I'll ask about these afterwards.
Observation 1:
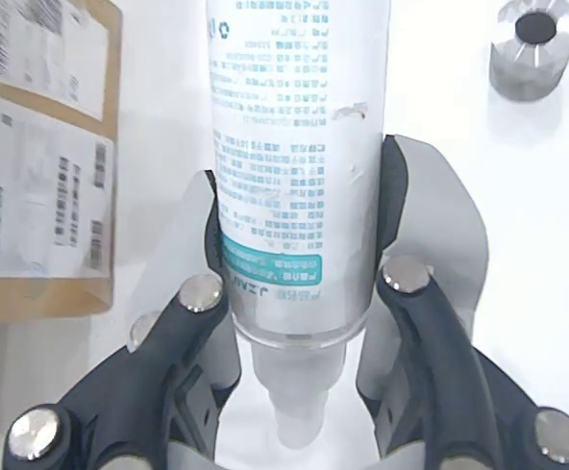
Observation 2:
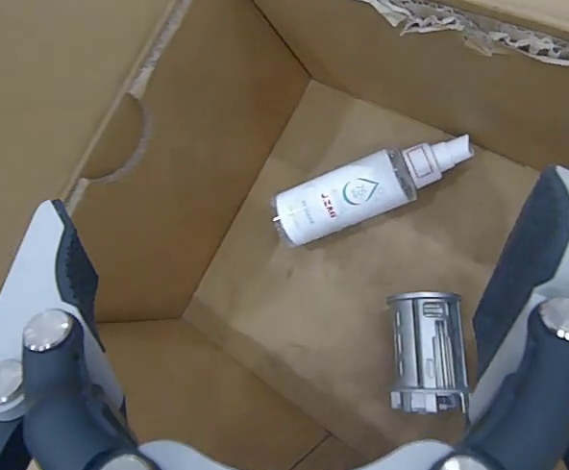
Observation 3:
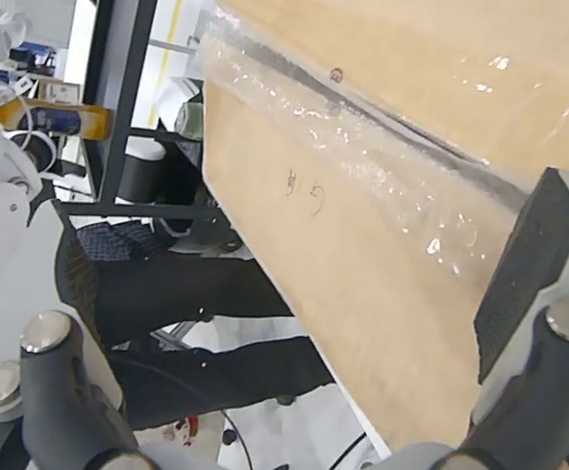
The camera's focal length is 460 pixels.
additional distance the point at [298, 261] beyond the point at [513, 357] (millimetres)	181
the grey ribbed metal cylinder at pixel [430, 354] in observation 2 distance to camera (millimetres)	266
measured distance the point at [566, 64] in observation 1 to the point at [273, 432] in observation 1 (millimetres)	261
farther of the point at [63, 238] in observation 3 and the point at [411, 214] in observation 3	point at [411, 214] in observation 3
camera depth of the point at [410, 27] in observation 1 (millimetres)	266
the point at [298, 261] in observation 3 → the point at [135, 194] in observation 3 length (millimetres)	1258
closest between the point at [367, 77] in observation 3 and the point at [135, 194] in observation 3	point at [367, 77] in observation 3
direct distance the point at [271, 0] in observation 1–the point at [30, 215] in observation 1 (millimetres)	270
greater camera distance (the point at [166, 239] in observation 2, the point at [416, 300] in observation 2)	point at [166, 239] in observation 2
